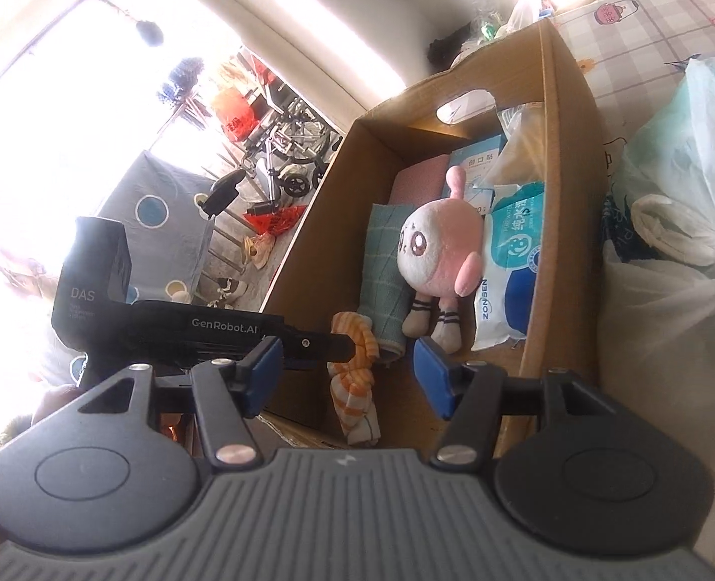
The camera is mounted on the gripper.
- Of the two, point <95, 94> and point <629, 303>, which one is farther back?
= point <95, 94>
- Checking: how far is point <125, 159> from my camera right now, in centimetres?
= 209
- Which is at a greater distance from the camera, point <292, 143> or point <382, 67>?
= point <292, 143>
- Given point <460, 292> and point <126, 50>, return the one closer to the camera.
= point <460, 292>
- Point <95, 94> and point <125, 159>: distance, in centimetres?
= 59
